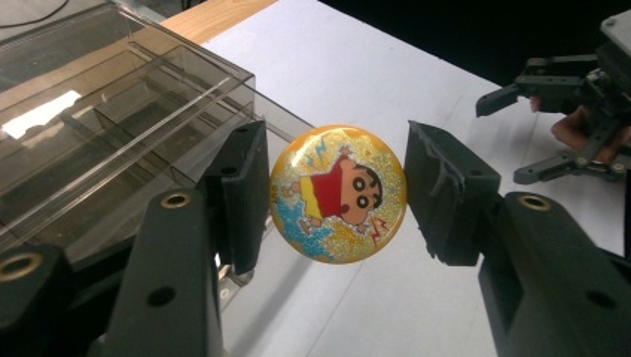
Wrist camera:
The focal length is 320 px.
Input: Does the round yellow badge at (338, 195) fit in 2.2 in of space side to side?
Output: Yes
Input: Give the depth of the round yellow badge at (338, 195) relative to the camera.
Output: Depth: 8.8 cm.
